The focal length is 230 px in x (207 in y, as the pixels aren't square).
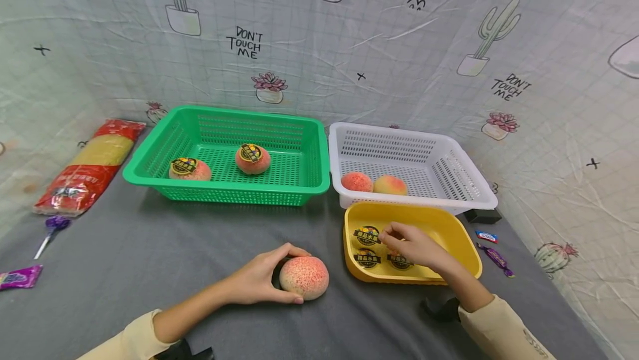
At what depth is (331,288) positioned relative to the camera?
0.403 metres

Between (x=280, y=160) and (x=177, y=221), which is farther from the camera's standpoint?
(x=280, y=160)

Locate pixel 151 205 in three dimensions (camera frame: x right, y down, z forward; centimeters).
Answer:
(-33.8, 5.2, 46.3)

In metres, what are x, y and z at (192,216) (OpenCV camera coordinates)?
(-0.253, 0.074, 0.459)

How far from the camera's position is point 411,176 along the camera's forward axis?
2.164ft

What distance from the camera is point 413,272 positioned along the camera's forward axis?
447 millimetres

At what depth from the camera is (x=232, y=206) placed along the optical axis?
491 millimetres

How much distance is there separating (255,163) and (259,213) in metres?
0.119

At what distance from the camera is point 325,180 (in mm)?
445

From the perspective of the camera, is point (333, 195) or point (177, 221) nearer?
point (177, 221)

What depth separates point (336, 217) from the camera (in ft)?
1.684

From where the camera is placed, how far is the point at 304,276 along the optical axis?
346 millimetres

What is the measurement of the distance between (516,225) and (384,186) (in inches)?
15.08

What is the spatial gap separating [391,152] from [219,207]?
46.7 centimetres

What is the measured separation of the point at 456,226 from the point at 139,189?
648 millimetres

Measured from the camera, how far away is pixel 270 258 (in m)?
0.350

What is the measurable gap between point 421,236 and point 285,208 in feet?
0.911

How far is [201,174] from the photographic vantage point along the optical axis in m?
0.466

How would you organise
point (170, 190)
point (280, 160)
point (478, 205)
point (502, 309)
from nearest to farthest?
point (502, 309) → point (170, 190) → point (478, 205) → point (280, 160)

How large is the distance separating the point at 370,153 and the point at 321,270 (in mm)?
396

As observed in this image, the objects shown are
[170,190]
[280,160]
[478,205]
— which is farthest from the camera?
[280,160]

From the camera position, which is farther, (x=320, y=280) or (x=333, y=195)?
(x=333, y=195)

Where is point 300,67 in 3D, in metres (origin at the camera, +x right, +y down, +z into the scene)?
(-0.048, -0.287, 0.531)
